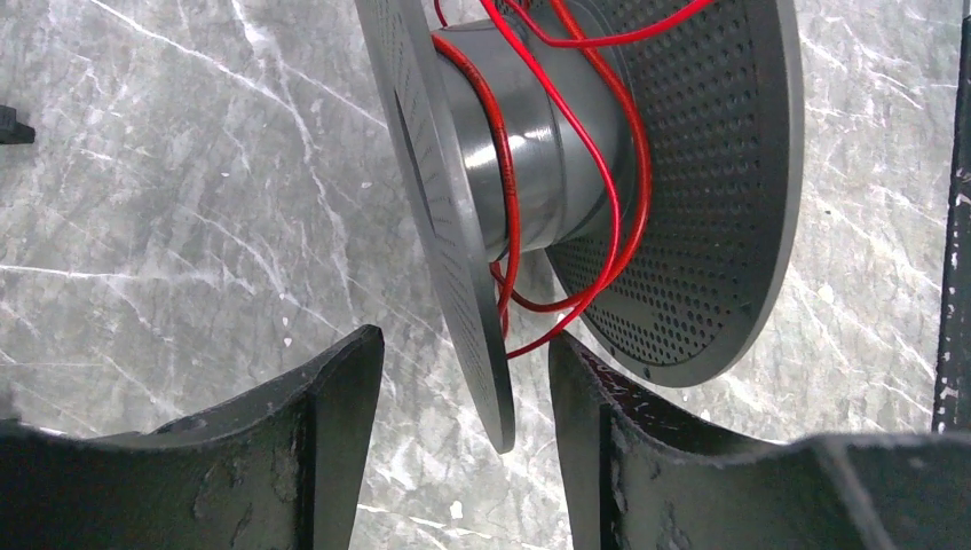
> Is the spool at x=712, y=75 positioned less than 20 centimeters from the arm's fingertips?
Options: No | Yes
Yes
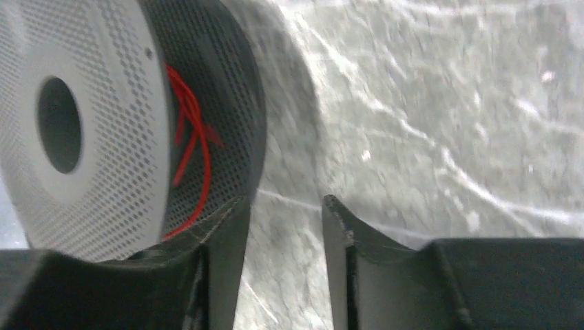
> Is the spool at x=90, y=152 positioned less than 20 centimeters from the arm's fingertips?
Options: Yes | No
Yes
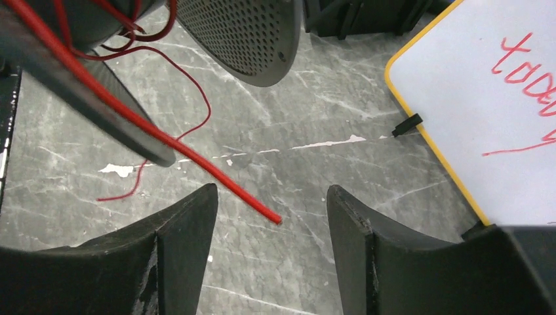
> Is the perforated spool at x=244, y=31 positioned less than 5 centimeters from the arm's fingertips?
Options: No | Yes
No
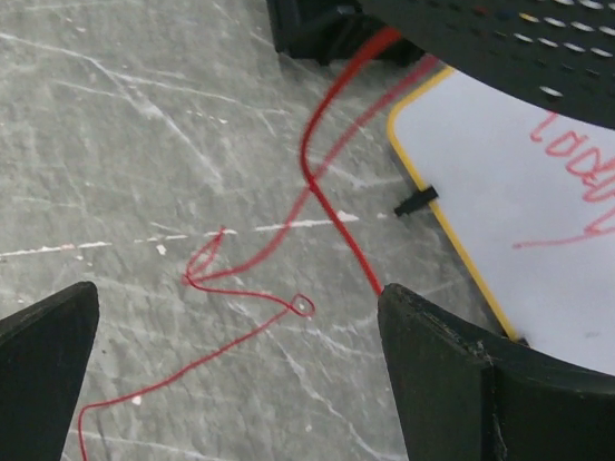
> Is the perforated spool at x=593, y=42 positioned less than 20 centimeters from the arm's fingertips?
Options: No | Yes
Yes
